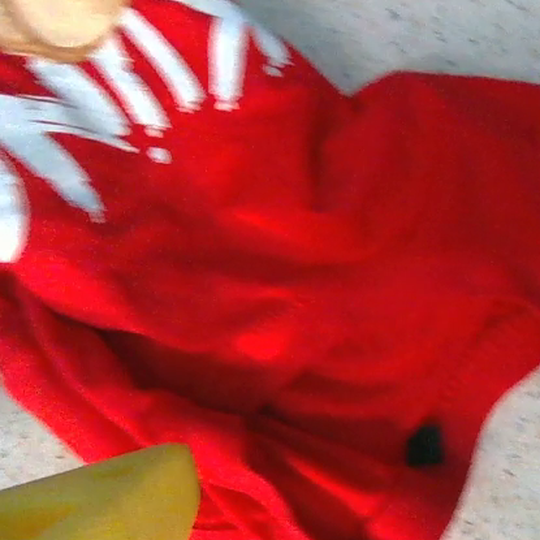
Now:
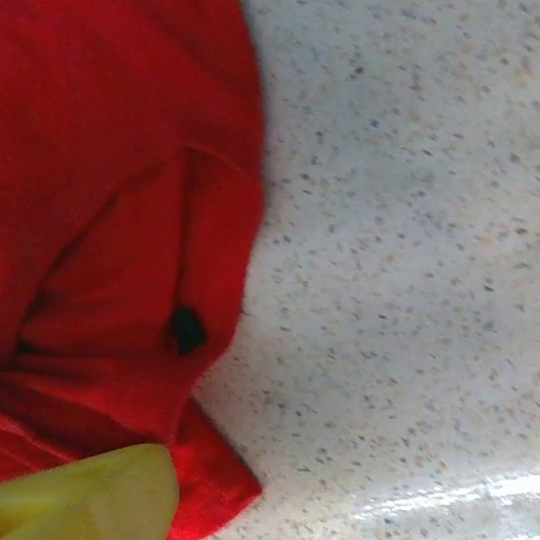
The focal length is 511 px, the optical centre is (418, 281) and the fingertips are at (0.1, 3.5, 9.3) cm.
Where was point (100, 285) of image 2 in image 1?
[368, 375]
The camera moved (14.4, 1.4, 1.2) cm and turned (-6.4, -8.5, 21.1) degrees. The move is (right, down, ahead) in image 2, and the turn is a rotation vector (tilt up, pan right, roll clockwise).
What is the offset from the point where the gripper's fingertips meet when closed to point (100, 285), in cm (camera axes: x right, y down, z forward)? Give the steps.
Match in image 1: (368, 375)
Lens distortion: small
With the camera's turn undone = (368, 375) rotated by (6.4, 8.5, -21.1) degrees = (469, 316)
Disparity in x = 469 - 100 = 369 px
Pixels from centre = 469 - 418 = 51 px
Depth = (focal length * move right - pixels from centre * move ahead) / disparity = (511 * 14.4 - 51 * 1.2) / 369 = (7358.4 - 61.2) / 369 = 7297.2 / 369 = 19.8 cm
Right of the camera = (x - centre x) * depth / focal length = (100 - 418) * 19.8 / 511 = -12.3 cm
Down from the camera = (y - centre y) * depth / focal length = (285 - 281) * 19.8 / 511 = 0.2 cm
From the fingertips = (right, down, depth) - fingertips = (-12.3, 0.2, 19.8) - (0.1, 3.5, 9.3) = (-12.4, -3.3, 10.5) cm
If I closed now, would that point be between the fingertips? no
